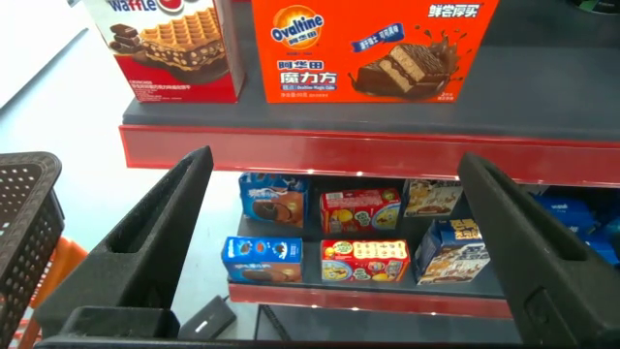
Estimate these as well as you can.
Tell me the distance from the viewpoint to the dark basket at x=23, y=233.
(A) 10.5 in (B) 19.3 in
A
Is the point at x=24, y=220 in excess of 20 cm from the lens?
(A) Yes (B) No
A
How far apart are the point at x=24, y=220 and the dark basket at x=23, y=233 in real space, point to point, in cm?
1.4 cm.
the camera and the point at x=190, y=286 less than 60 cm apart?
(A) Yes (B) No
B
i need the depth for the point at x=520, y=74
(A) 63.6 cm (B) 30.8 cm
B
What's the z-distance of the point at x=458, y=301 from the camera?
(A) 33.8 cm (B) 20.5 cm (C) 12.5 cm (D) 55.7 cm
D
